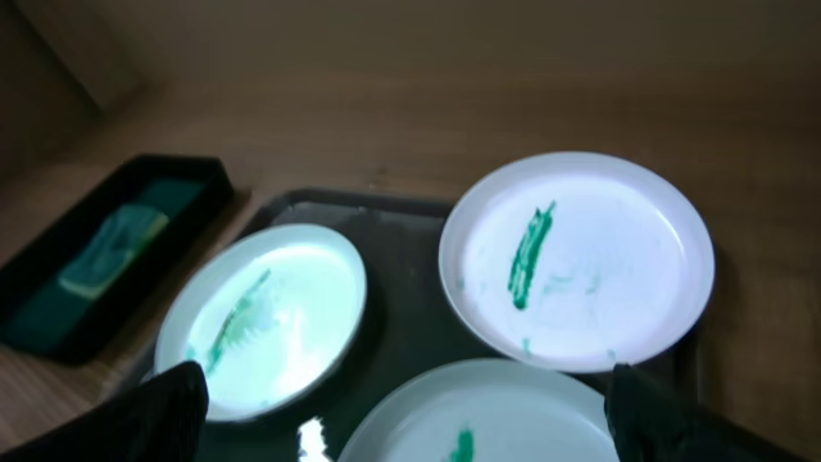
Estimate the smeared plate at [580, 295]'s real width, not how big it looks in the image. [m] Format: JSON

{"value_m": 0.182}

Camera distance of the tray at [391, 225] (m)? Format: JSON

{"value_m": 0.405}

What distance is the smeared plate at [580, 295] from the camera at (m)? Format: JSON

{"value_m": 0.298}

